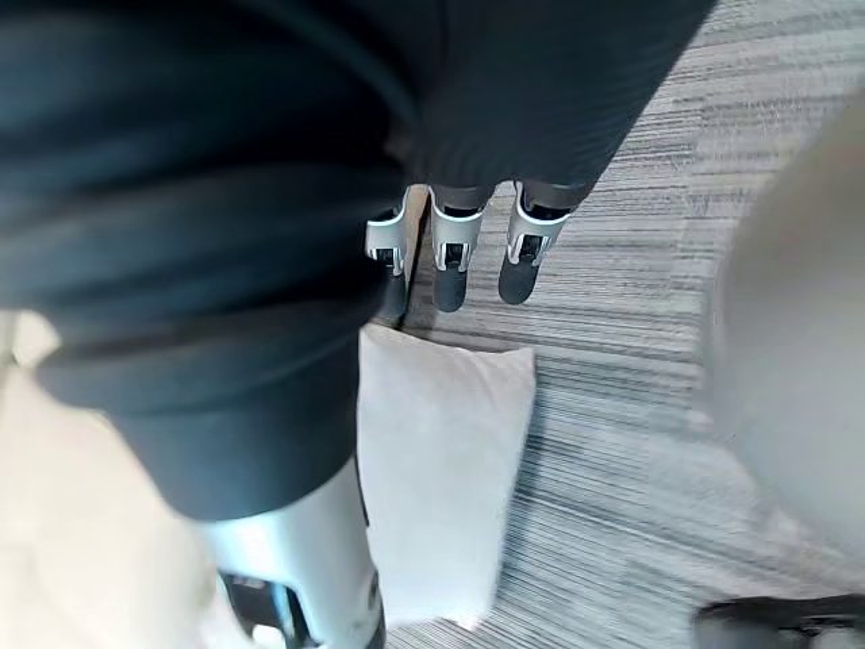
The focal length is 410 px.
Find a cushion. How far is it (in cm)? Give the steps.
Location: (439, 473)
Edge pixels: (440, 618), (448, 347)
Span in pixels = sqrt((448 - 440)^2 + (618 - 347)^2) = 271 px
Physical span ≈ 35.1 cm
Depth = focal length * physical span / span in pixels = 410 * 35.1 / 271 = 53.1 cm
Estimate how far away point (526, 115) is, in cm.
7.3
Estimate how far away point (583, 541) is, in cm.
54.2
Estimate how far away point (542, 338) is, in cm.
60.2
